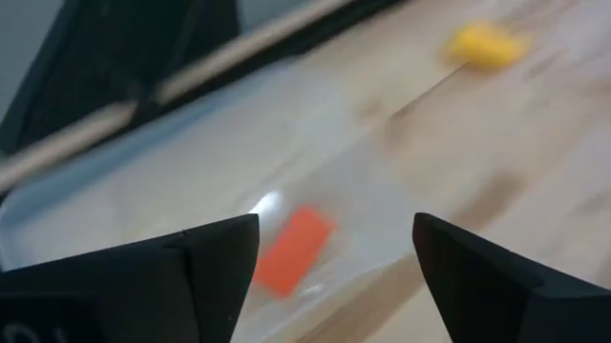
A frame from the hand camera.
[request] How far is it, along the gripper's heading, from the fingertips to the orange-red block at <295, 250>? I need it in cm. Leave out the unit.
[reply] 9.3
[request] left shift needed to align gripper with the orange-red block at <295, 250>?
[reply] Yes
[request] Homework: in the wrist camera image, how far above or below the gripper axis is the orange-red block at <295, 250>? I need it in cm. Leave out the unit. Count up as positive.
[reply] -7.1
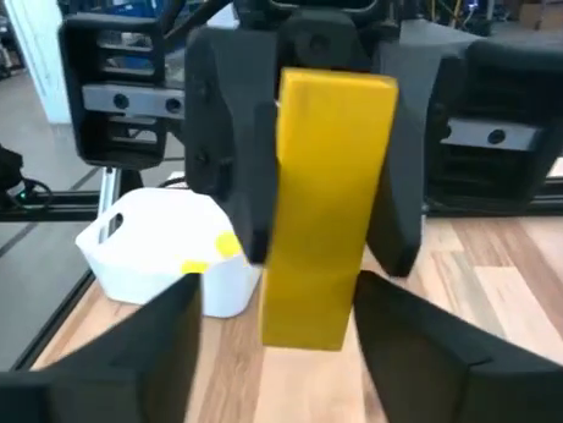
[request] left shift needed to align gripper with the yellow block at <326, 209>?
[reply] No
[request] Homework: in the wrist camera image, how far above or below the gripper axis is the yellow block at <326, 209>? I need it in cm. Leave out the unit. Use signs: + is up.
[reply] 2.6
